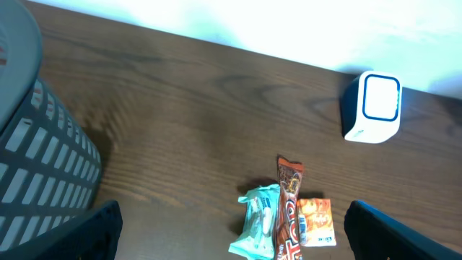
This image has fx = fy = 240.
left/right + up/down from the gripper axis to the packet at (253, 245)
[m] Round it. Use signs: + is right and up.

0.03, -0.24

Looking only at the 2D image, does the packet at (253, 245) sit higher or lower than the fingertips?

lower

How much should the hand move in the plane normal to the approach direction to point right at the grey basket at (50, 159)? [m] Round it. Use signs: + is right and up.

-0.18, -0.05

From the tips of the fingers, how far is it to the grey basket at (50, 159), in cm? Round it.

22

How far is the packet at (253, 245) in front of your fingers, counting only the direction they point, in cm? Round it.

17

